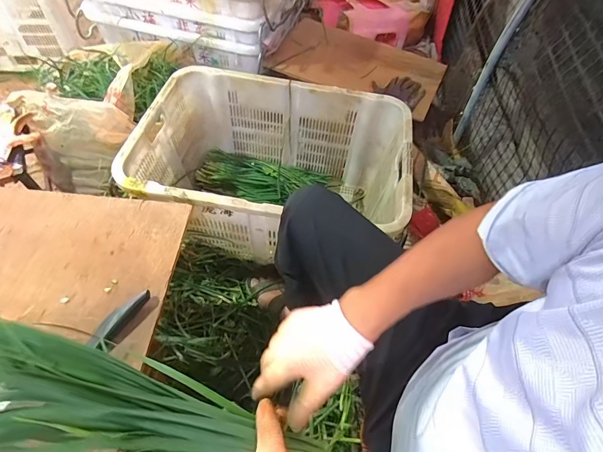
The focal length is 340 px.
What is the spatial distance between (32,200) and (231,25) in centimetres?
77.2

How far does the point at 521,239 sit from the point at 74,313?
62.4cm

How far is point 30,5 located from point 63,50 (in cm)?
17.6

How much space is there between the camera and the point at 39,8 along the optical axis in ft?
4.524

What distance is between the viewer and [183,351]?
2.658 ft

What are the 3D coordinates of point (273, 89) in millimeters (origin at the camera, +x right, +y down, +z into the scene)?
(-83, -403, 1002)

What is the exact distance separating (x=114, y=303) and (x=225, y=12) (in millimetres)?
909

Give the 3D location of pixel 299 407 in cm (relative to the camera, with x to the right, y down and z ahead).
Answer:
(-0.2, 19.4, 36.5)

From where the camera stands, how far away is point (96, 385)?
316mm

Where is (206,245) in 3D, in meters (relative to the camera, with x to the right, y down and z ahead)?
(-0.263, 0.054, 0.942)

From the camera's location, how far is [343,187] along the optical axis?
4.144ft

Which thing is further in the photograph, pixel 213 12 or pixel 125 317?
pixel 213 12

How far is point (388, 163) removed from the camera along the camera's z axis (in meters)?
1.097

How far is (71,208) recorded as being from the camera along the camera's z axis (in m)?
0.634

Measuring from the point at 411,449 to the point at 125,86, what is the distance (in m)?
1.070

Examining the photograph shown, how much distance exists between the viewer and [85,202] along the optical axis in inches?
25.59

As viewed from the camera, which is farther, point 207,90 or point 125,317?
point 207,90

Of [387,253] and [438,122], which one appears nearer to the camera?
[387,253]

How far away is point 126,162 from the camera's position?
0.792m

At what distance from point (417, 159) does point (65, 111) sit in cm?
95.8

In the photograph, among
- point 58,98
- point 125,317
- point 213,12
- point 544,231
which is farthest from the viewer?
point 213,12

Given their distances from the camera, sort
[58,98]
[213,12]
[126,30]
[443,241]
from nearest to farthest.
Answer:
[443,241], [58,98], [213,12], [126,30]

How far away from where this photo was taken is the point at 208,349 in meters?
0.845
